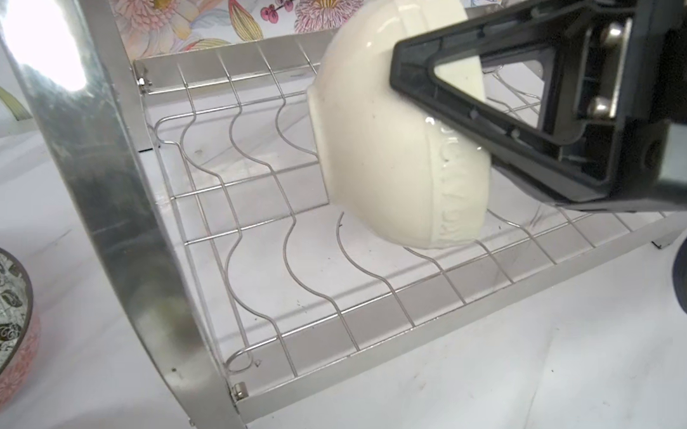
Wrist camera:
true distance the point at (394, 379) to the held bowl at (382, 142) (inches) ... 6
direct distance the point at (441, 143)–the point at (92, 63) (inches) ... 4
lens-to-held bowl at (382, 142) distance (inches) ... 7
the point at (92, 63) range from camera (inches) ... 5
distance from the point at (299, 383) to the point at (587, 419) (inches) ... 8
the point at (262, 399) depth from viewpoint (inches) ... 8
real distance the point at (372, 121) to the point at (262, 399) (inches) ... 5
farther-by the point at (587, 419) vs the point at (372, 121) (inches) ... 3
